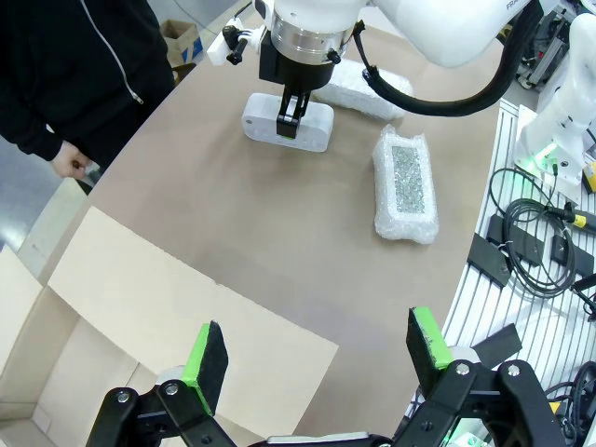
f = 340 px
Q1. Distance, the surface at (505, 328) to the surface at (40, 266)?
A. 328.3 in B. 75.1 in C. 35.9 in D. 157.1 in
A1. B.

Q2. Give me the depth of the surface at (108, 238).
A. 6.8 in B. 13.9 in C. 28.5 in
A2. B.

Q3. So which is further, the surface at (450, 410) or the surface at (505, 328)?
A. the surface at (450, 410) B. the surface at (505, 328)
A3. B.

